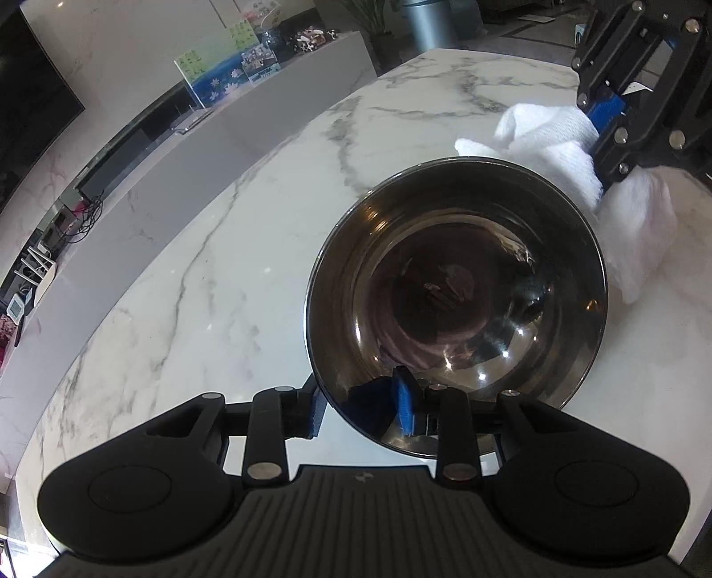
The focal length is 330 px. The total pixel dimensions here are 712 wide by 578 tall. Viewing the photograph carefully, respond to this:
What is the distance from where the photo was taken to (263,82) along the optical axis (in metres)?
1.109

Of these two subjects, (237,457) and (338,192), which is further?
(338,192)

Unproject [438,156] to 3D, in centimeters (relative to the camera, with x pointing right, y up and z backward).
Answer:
(7.5, 13.6, -30.0)

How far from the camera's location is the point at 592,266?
0.113 meters

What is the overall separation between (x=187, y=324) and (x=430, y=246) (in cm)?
25.0

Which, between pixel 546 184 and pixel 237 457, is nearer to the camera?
pixel 546 184

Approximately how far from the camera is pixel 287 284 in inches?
10.58

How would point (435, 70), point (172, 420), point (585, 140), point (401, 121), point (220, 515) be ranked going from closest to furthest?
point (220, 515) → point (172, 420) → point (585, 140) → point (401, 121) → point (435, 70)

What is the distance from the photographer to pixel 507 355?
0.145 meters

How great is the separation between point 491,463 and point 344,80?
1.616m

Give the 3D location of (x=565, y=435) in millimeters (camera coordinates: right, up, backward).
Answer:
(49, -34, -64)

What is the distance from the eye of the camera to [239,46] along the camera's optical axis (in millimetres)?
1110

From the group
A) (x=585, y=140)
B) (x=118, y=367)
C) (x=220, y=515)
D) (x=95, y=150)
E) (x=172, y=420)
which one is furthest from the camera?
(x=95, y=150)

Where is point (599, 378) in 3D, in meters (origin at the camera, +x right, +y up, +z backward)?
(0.137, -0.047, -0.151)

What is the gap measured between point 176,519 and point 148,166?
1398mm

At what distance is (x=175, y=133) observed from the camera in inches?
45.45

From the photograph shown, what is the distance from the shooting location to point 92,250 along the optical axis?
3.170 ft

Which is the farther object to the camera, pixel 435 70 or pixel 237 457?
pixel 435 70

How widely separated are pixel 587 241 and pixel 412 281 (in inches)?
3.08

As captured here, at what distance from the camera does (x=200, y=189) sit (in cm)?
118.9

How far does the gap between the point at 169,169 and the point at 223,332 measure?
1135 mm

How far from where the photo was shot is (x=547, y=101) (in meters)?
0.306

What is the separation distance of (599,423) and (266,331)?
23.6 cm
